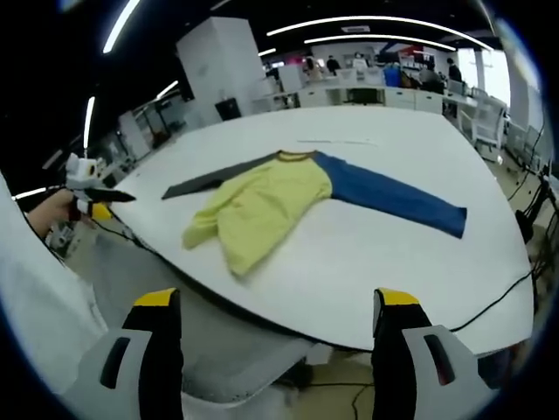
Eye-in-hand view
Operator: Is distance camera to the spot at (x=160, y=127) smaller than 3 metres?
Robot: no
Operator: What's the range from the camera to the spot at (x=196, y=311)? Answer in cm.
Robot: Looks like 27.6 centimetres.
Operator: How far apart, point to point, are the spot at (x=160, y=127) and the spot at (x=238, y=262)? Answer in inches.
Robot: roughly 238.8 inches
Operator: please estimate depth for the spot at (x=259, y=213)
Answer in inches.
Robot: Maybe 15.0 inches.
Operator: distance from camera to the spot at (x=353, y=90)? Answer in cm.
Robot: Around 255.9 centimetres.
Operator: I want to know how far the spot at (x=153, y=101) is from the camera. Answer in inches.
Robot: 152.8 inches from the camera.
